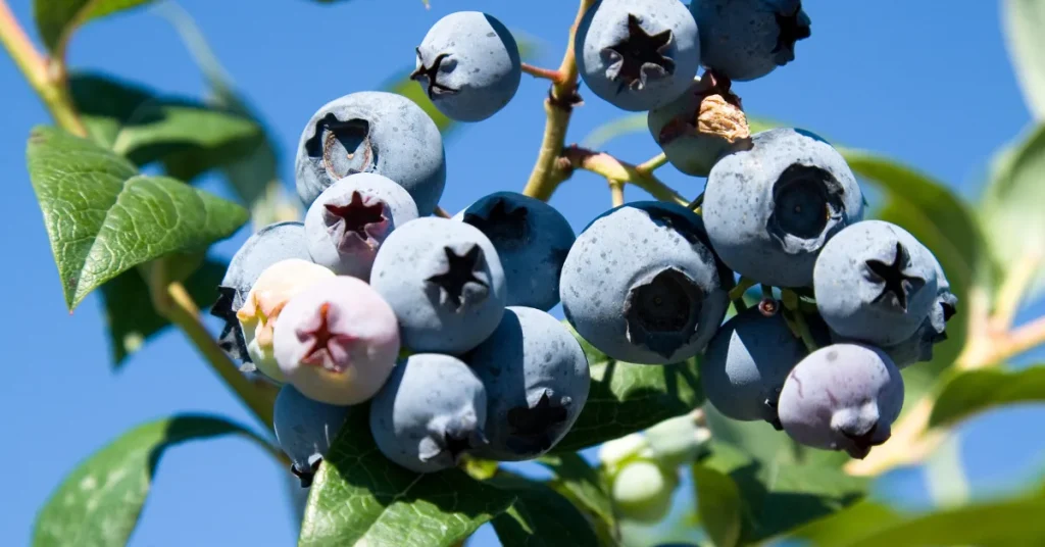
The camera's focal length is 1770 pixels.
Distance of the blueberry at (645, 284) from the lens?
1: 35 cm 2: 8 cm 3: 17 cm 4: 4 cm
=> 3
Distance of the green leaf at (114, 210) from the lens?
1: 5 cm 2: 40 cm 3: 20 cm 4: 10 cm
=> 3
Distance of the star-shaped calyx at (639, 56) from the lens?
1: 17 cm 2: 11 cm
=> 1
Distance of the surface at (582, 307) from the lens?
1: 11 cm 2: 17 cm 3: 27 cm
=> 2
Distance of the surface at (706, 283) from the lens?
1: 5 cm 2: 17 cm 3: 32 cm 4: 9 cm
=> 2
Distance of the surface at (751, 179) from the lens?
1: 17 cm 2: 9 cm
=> 1
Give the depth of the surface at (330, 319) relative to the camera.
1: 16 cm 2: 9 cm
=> 1
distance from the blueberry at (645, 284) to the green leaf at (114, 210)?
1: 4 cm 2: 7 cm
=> 2
